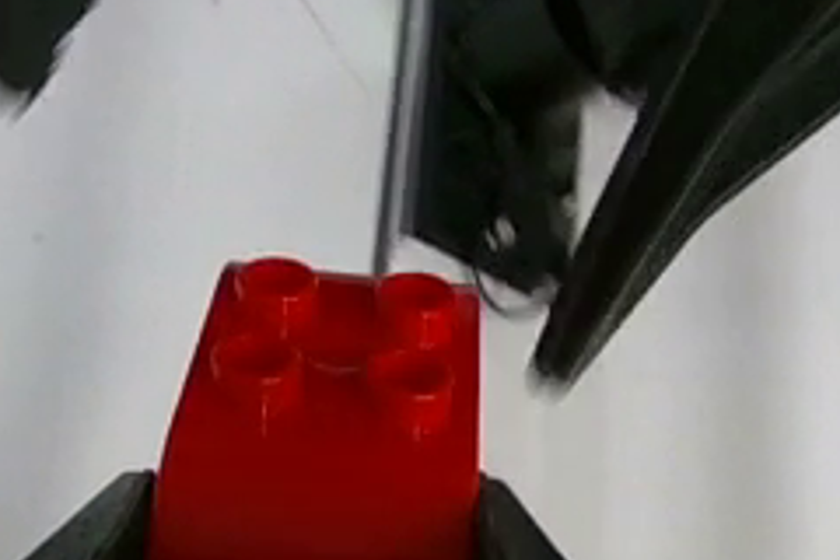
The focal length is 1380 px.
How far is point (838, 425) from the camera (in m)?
0.742
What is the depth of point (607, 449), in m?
0.611
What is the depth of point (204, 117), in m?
0.507
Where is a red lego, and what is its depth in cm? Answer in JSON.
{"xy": [316, 477], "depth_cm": 12.9}
